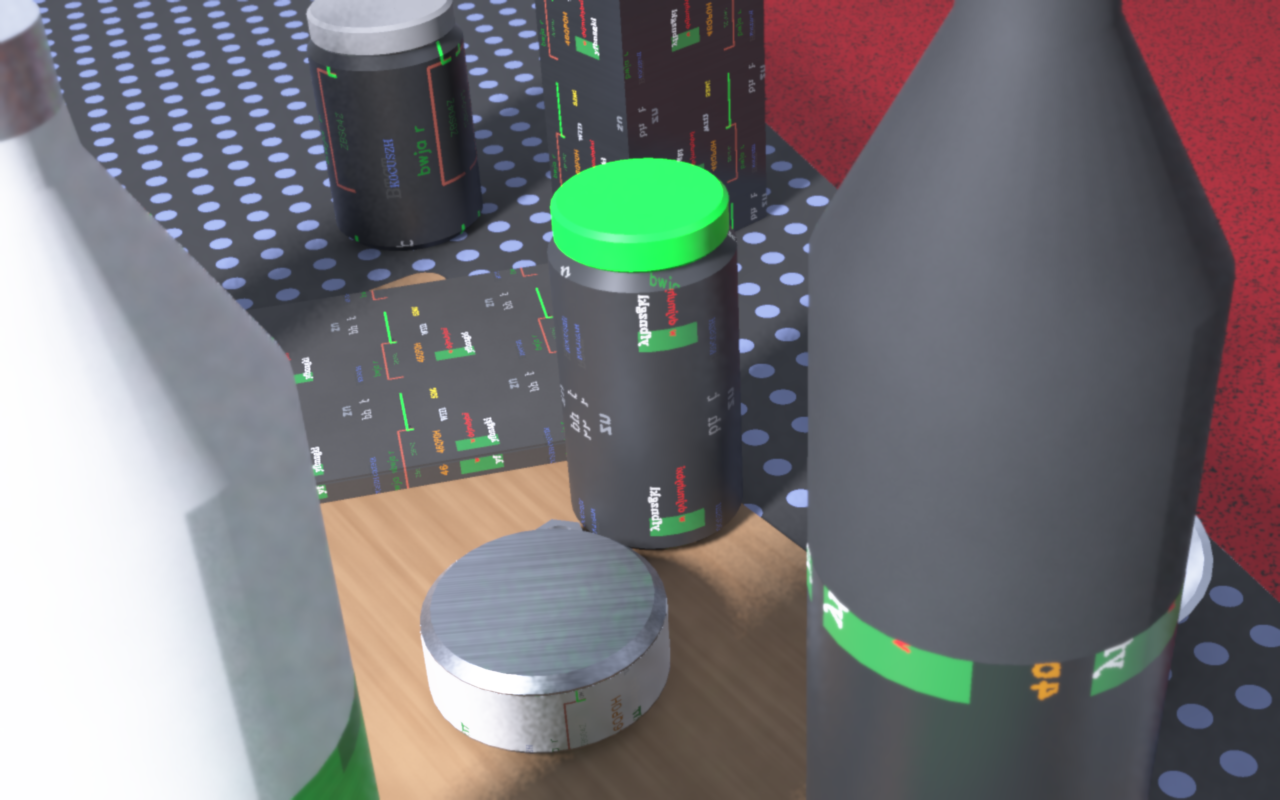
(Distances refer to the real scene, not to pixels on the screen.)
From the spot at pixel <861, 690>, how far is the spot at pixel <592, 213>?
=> ~25 centimeters
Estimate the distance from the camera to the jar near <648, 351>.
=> ~58 centimeters
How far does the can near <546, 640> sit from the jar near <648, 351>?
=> ~11 centimeters
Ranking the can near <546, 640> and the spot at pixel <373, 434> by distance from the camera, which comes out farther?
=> the spot at pixel <373, 434>
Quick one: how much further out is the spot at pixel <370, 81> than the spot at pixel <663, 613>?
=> ~24 centimeters
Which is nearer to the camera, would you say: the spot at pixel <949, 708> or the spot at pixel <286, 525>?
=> the spot at pixel <286, 525>
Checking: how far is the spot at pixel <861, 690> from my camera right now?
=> ~38 centimeters
